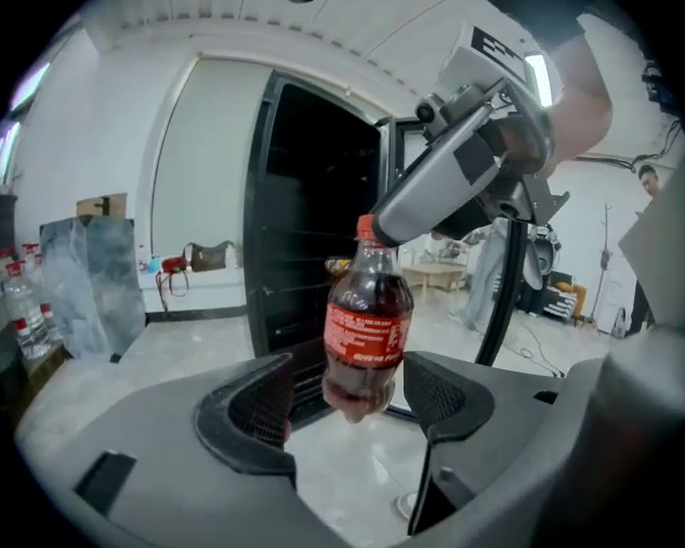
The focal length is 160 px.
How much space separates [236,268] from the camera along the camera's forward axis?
1229mm

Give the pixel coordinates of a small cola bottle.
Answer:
(366, 324)

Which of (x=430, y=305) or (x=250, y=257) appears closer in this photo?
(x=250, y=257)

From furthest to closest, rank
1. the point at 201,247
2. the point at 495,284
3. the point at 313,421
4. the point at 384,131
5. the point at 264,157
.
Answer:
1. the point at 201,247
2. the point at 313,421
3. the point at 384,131
4. the point at 495,284
5. the point at 264,157

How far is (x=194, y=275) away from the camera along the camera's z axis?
3.263 ft

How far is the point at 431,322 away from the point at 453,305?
9.3 cm

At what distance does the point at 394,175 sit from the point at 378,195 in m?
0.073

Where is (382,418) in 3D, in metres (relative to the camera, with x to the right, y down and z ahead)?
(0.154, 0.570, 0.507)

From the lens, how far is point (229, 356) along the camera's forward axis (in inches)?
30.34

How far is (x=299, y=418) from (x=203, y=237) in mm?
1458

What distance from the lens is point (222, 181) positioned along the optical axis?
1.099 meters

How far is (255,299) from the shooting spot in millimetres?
305

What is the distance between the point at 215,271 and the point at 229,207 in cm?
55.4

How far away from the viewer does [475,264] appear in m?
0.379

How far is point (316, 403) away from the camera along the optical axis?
20.47 inches

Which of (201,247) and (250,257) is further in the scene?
(201,247)

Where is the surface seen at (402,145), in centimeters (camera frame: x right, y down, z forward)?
(17.3, -37.9, 39.0)

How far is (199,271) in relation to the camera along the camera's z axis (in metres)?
1.023
